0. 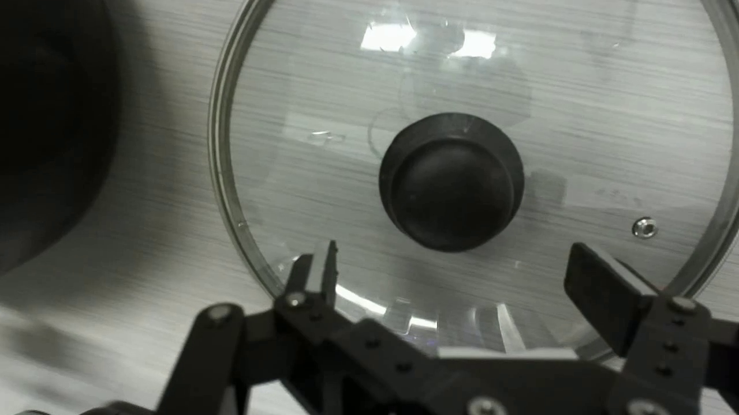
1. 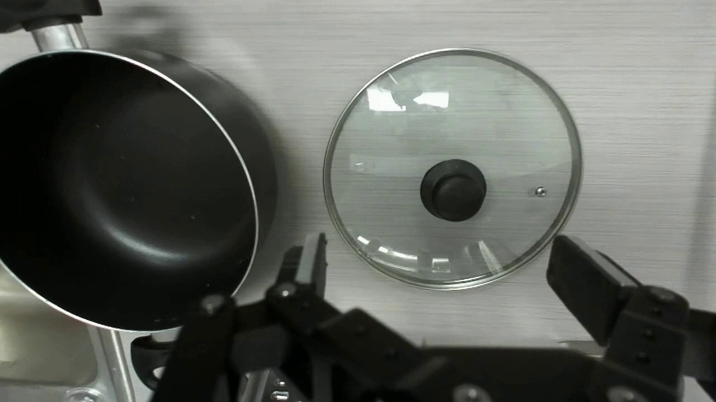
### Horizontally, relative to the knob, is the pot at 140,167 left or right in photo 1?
left

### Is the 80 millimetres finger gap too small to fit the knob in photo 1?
no

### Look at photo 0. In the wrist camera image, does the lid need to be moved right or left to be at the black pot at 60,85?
left

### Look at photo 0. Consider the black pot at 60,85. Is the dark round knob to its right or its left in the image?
right

